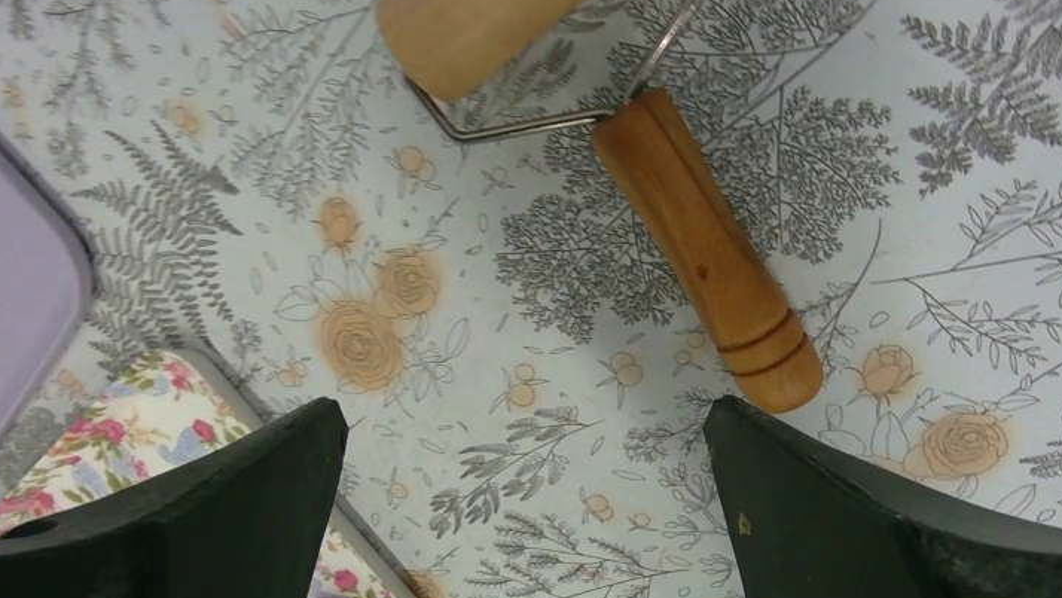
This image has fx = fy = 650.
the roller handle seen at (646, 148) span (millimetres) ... 114
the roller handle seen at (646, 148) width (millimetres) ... 25
